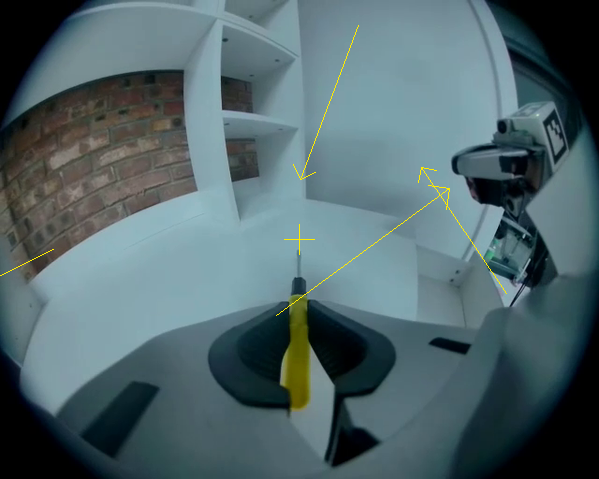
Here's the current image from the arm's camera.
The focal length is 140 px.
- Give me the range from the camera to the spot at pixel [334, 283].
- 18.2 cm
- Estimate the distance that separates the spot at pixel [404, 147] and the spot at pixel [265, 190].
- 64.4 cm
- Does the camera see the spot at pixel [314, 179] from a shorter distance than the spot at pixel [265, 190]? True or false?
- False
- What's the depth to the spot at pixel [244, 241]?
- 26.8 cm
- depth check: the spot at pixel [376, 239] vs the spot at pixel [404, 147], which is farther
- The spot at pixel [404, 147]
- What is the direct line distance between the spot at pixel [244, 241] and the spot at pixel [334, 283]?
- 18.5 cm
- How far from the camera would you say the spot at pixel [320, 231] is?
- 30.3 cm
